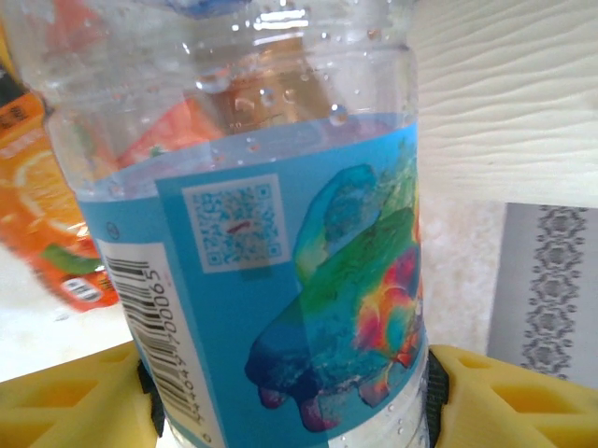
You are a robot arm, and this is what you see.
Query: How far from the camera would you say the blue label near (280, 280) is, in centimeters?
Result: Maybe 5.8 cm.
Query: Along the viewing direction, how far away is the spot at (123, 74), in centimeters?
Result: 6.0 cm.
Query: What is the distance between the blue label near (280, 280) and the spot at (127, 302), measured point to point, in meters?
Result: Roughly 0.029 m in a straight line.
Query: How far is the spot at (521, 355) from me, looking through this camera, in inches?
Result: It's 26.1 in away.
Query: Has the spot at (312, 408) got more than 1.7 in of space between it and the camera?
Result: Yes.
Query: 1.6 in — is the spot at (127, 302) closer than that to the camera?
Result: No.
